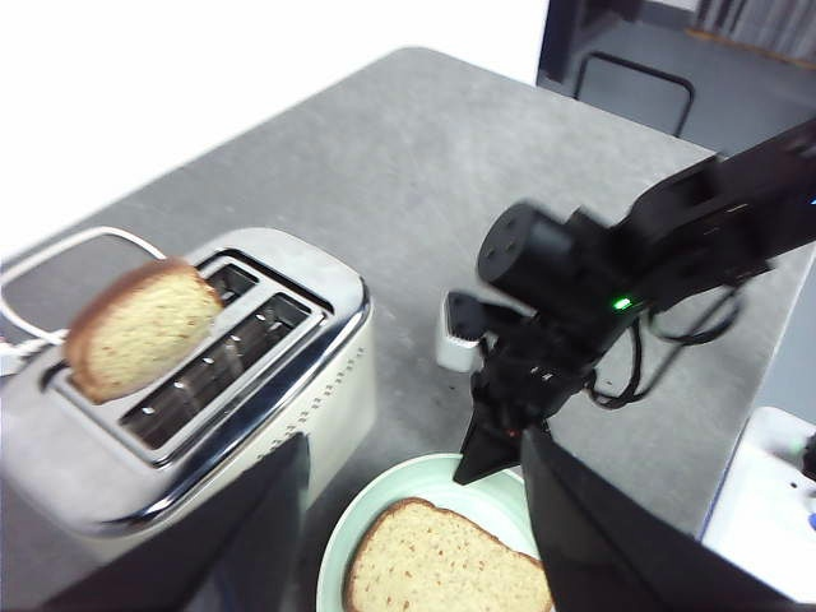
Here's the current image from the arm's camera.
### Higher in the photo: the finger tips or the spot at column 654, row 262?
the spot at column 654, row 262

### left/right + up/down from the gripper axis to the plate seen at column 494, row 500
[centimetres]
right 6.4 centimetres, down 25.8 centimetres

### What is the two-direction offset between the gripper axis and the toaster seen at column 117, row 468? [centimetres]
left 17.4 centimetres, down 13.5 centimetres

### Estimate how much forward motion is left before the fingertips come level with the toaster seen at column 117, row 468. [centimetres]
17.7 centimetres

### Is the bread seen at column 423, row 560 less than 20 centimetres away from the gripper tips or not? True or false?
false

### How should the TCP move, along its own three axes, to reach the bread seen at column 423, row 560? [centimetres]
right 0.4 centimetres, down 26.9 centimetres, forward 24.6 centimetres

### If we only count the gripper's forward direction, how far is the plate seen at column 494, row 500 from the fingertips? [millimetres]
301 millimetres

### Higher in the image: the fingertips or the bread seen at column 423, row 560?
the fingertips

